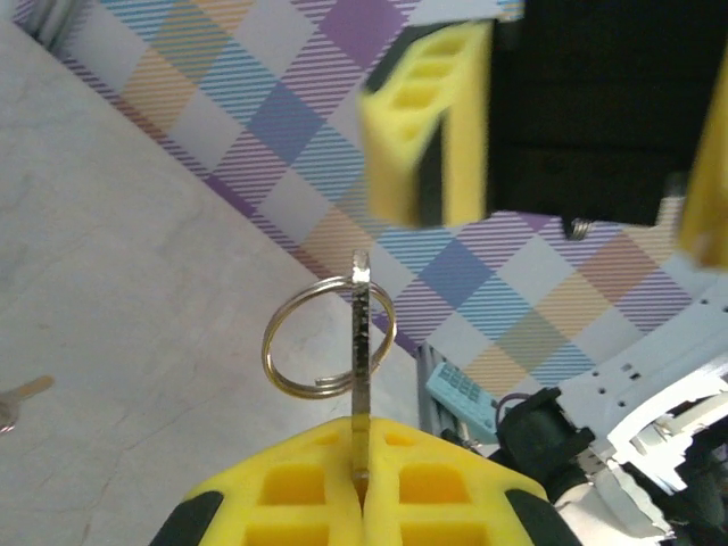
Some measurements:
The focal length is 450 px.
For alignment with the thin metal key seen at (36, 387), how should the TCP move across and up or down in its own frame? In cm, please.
18.2 to the left / 9.5 down
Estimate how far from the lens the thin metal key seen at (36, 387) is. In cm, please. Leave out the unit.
25.1
